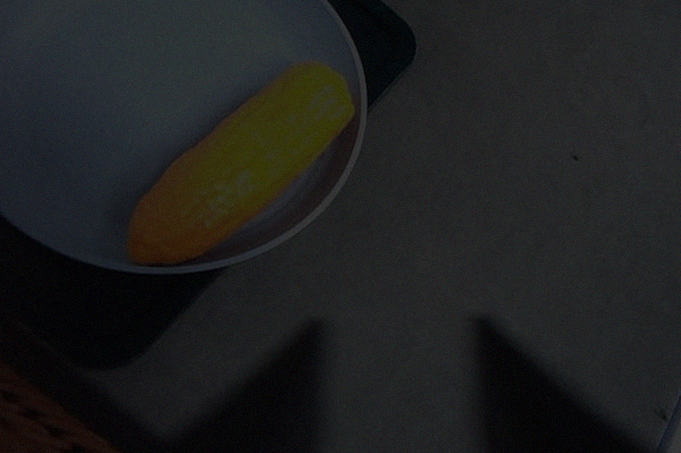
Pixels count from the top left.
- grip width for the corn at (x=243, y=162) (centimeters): 4.6
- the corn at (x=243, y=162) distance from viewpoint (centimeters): 30.3
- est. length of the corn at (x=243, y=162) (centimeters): 13.7
